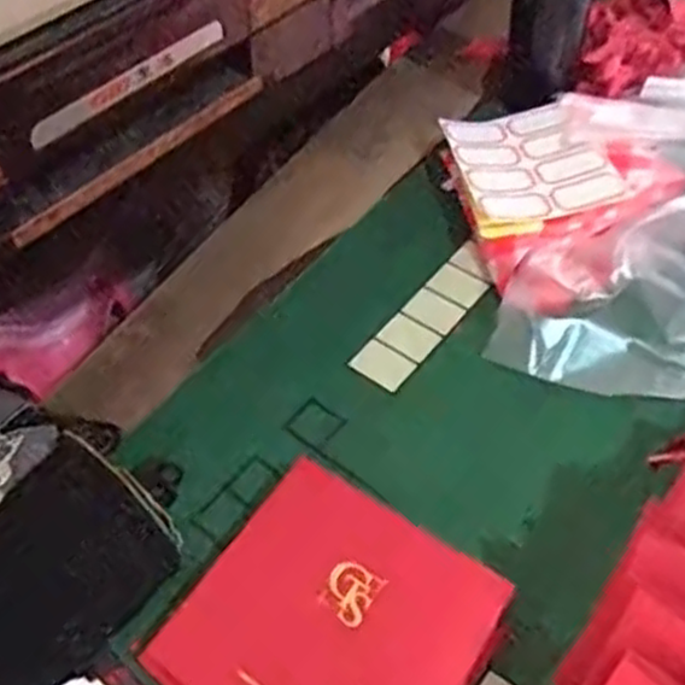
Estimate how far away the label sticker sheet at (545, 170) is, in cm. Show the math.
Opposite edges: (476, 225), (623, 177)
Real size: about 12.2 cm
Apparent size = sqrt((623 - 476)^2 + (225 - 177)^2) = 155 px
Focal length: about 840 px
Depth = focal length * real size / apparent size = 840 * 12.2 / 155 = 66.1 cm
